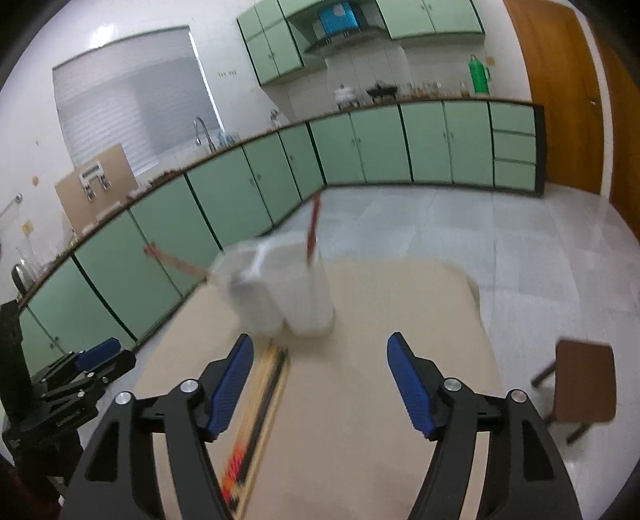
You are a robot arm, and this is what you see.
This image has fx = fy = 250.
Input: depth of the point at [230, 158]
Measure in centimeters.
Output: 154 cm
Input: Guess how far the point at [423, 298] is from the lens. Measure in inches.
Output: 13 in
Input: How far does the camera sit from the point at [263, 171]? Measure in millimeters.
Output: 1799 mm
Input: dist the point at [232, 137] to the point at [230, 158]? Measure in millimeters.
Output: 712 mm
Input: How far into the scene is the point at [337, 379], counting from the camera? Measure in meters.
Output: 0.28 m
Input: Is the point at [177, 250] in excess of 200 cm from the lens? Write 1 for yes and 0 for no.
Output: 0
